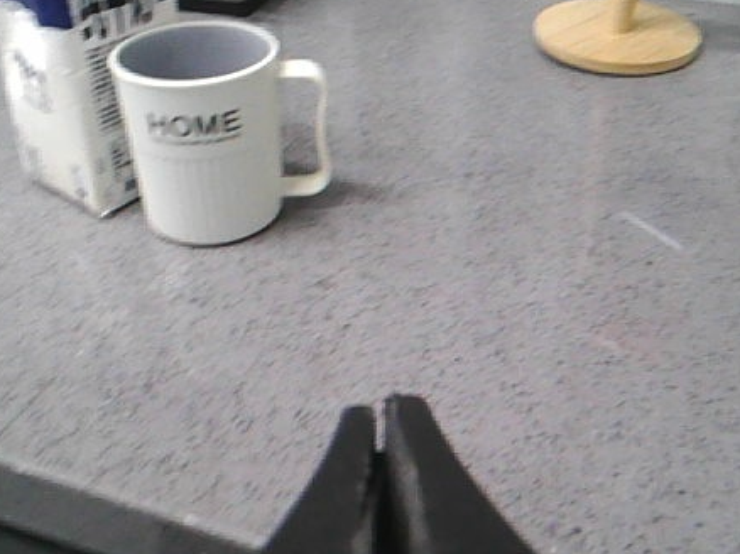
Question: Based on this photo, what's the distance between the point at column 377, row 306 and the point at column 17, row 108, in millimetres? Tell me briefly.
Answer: Straight line: 228 millimetres.

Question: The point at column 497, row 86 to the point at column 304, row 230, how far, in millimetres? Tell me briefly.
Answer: Just about 214 millimetres.

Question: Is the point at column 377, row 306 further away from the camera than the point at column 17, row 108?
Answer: no

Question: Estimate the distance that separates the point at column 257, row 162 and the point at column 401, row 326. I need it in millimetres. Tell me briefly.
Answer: It's about 109 millimetres.

